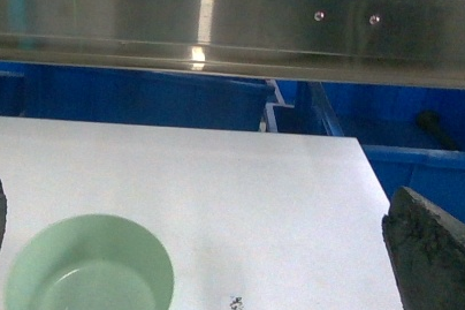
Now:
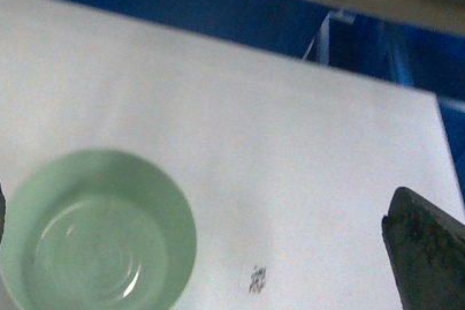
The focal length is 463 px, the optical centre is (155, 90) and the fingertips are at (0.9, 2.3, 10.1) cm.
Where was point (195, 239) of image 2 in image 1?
[174, 277]
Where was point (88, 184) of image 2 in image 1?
[76, 254]
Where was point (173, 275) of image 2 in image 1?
out of view
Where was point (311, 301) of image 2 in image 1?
out of view
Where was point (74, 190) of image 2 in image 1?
[65, 260]
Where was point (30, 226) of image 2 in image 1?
[31, 293]
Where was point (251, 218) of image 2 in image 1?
[222, 258]
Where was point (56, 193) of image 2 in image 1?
[51, 262]
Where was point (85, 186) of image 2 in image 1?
[74, 255]
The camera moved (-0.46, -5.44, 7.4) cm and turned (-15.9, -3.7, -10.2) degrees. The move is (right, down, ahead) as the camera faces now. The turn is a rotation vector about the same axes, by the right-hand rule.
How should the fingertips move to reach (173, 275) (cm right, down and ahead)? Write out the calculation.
Match in image 1: out of view, so can't triangulate
Estimated depth ≈ 29.7 cm
Right of the camera = (x − centre x) × depth / focal length = (173 − 155) × 29.7 / 463 = 1.2 cm
Down from the camera = (y − centre y) × depth / focal length = (275 − 90) × 29.7 / 463 = 11.9 cm
From the fingertips = (right, down, depth) − fingertips = (1.2, 11.9, 29.7) − (0.9, 2.3, 10.1) = (0.3, 9.6, 19.6) cm
Between the fingers? no
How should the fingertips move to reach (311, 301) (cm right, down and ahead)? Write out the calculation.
Match in image 1: out of view, so can't triangulate
Estimated depth ≈ 30.8 cm
Right of the camera = (x − centre x) × depth / focal length = (311 − 155) × 30.8 / 463 = 10.4 cm
Down from the camera = (y − centre y) × depth / focal length = (301 − 90) × 30.8 / 463 = 14.0 cm
From the fingertips = (right, down, depth) − fingertips = (10.4, 14.0, 30.8) − (0.9, 2.3, 10.1) = (9.5, 11.7, 20.7) cm
Between the fingers? no
